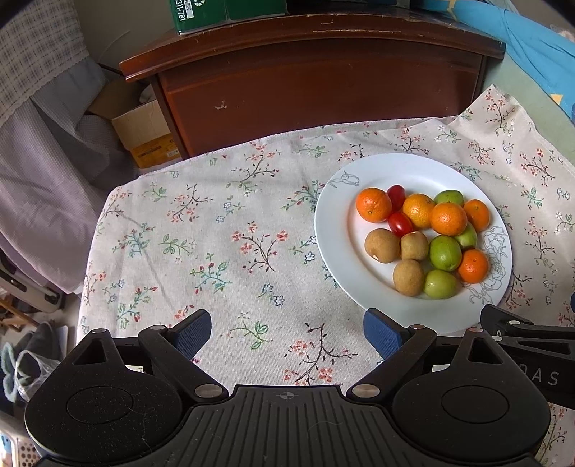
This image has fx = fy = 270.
(1) Checking: how far is the round brown fruit near (382, 245) from the white plate near (366, 279)?
Solution: 3 cm
(2) check: width of the round brown fruit near (382, 245) < 2 cm? Answer yes or no.
Solution: No
